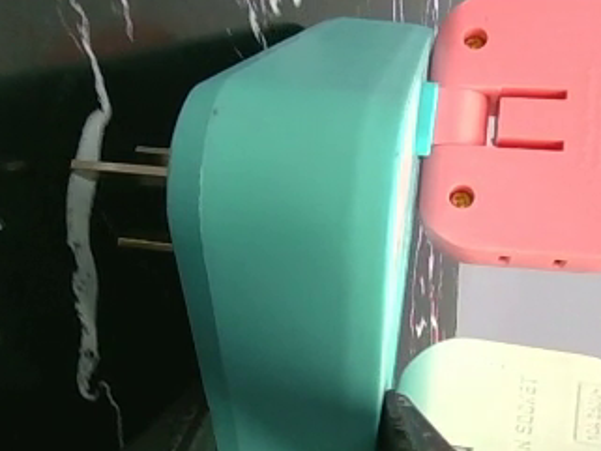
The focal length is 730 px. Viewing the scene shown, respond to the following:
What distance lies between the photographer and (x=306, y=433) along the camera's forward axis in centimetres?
12.8

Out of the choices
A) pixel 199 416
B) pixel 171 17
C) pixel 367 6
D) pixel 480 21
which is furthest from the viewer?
pixel 367 6

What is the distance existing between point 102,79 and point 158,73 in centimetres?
1.8

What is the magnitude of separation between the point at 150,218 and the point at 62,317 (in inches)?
1.16

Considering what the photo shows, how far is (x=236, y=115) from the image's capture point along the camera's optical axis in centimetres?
10.1

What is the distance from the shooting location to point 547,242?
0.551 ft

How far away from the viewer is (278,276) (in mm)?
106

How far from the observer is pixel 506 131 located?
17.6 cm

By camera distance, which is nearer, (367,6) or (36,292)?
(36,292)

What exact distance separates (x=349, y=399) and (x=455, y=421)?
5.2 cm

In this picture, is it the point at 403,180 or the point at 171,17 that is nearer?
the point at 403,180

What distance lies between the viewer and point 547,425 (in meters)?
0.16

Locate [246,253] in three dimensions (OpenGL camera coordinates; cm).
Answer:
(-0.8, -0.4, -10.5)

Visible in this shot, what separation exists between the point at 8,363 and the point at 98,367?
0.02 m

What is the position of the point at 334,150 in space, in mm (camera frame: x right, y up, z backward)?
(4, 10, -98)

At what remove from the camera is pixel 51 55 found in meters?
0.12

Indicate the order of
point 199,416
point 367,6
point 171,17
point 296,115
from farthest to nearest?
point 367,6 > point 171,17 > point 199,416 > point 296,115

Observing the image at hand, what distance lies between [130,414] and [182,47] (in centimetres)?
7.3

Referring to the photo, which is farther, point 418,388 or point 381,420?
point 418,388

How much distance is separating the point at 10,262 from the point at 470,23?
0.13 m

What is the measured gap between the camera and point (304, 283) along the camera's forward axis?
0.11 m

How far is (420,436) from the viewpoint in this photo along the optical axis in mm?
110

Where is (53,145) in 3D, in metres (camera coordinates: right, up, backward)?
(-0.038, 0.012, -0.116)
